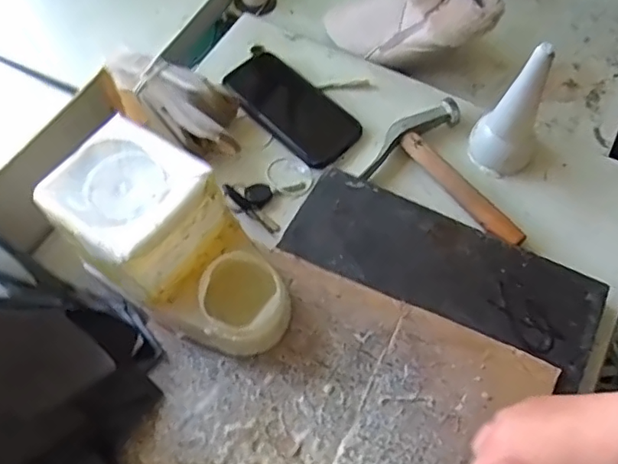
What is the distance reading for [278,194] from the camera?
24.29 inches

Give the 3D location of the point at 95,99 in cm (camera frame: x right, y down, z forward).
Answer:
(-21.7, -13.4, 58.0)

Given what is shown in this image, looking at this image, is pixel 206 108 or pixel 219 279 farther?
pixel 206 108

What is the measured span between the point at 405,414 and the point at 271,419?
0.363 ft

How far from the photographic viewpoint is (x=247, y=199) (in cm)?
60.3

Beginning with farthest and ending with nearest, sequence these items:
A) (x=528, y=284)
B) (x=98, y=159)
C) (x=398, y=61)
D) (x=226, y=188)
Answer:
(x=398, y=61) > (x=226, y=188) > (x=528, y=284) > (x=98, y=159)

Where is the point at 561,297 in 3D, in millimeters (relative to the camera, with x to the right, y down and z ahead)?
(229, 59, 519)

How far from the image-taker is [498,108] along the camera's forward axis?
1.871ft

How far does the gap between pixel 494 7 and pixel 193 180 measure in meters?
0.369

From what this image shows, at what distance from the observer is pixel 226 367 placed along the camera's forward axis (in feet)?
1.631

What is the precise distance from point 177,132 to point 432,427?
386 mm

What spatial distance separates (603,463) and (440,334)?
0.186 meters

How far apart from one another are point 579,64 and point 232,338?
0.545 meters

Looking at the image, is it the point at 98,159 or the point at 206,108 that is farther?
the point at 206,108

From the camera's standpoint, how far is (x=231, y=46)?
0.722m

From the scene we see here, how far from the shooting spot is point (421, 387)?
481 mm

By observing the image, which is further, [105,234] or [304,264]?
[304,264]

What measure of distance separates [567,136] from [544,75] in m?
0.158

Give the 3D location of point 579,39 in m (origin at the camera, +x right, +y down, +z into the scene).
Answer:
(0.345, -0.246, 0.729)

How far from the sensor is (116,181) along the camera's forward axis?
1.519 feet

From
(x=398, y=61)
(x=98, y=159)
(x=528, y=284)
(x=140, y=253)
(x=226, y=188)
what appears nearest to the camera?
(x=140, y=253)

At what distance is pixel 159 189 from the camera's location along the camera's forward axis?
449 millimetres

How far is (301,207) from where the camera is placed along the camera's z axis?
1.901 ft
